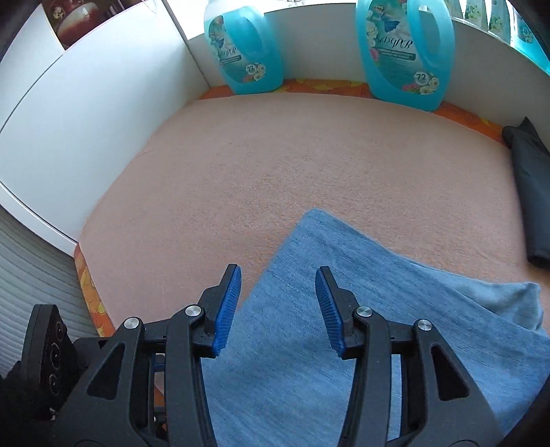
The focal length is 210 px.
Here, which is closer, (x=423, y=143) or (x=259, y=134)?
(x=423, y=143)

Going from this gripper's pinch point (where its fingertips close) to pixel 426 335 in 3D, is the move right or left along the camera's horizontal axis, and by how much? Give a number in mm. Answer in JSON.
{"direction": "right", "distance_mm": 56}

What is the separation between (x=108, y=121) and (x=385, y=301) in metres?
0.602

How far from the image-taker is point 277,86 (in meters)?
0.418

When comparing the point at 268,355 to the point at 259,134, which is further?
the point at 259,134

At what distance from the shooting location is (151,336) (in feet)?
0.207

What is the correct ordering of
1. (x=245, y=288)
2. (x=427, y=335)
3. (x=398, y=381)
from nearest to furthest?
(x=427, y=335) → (x=398, y=381) → (x=245, y=288)

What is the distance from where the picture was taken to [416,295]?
144mm

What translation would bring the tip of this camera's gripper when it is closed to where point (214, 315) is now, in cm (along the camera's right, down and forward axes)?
(-2.5, 0.2, -5.4)

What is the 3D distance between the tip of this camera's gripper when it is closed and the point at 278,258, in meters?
0.070

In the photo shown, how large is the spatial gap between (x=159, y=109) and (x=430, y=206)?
61.2cm

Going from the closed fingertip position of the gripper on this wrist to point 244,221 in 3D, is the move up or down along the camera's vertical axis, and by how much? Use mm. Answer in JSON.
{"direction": "up", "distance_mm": 34}

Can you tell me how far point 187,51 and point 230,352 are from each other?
699mm

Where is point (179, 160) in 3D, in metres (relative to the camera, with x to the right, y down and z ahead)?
(-0.179, -0.109, 0.352)

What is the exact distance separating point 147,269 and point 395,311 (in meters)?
0.287

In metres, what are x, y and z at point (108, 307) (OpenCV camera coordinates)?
(-0.249, 0.132, 0.220)

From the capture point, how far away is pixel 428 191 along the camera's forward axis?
189 millimetres

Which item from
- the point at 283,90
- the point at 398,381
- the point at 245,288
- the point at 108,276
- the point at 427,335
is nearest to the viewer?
the point at 427,335

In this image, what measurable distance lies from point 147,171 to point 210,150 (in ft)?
0.521

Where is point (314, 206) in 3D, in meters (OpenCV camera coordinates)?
(0.041, -0.014, 0.221)

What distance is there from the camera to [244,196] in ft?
0.842

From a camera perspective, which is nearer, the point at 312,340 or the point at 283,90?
the point at 312,340

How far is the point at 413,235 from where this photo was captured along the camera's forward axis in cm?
17.3

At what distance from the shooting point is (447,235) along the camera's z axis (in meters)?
0.160

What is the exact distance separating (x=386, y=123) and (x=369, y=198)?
0.483 ft

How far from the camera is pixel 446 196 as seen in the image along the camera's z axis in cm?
17.9

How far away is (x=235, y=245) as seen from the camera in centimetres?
22.3
